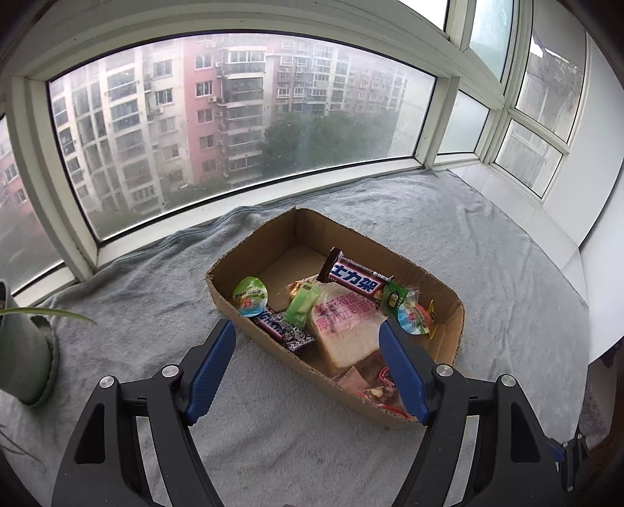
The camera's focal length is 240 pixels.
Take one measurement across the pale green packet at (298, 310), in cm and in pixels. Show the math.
Actual span ~ 4.8 cm
Edges: (291, 324), (312, 285)
Span in the image = sqrt((312 - 291)**2 + (324 - 285)**2) = 44 px
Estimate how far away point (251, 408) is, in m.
0.201
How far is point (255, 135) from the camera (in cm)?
36.0
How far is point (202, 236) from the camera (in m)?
0.352
